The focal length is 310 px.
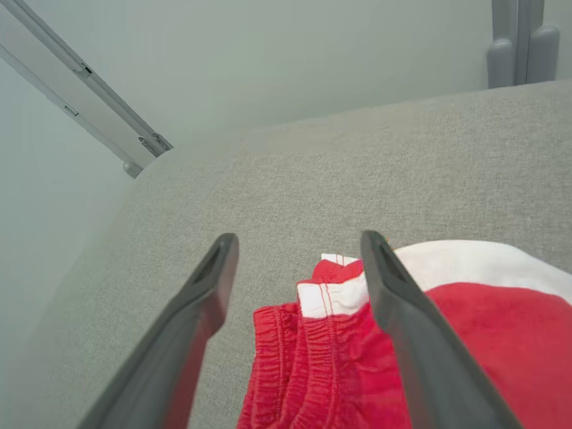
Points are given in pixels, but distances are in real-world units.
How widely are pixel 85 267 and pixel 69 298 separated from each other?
48 millimetres

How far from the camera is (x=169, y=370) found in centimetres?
6.3

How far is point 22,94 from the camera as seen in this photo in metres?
0.720

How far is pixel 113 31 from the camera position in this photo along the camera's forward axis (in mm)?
706

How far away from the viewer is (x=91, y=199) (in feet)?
2.731

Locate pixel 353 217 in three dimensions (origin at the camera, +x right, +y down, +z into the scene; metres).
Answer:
(0.057, 0.003, 0.262)

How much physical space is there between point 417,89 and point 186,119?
2.019 feet

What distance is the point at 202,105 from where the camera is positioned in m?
0.826

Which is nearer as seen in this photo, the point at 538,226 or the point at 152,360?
the point at 152,360

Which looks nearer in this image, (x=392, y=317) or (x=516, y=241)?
(x=392, y=317)

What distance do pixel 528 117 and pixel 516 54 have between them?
1.248 feet

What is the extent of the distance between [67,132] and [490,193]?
0.949 meters

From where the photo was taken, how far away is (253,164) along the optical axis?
391mm

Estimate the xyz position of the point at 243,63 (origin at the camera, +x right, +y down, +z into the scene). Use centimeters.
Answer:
(-9.4, -33.1, 67.7)

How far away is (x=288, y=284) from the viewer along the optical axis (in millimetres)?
254

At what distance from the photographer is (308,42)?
0.596m
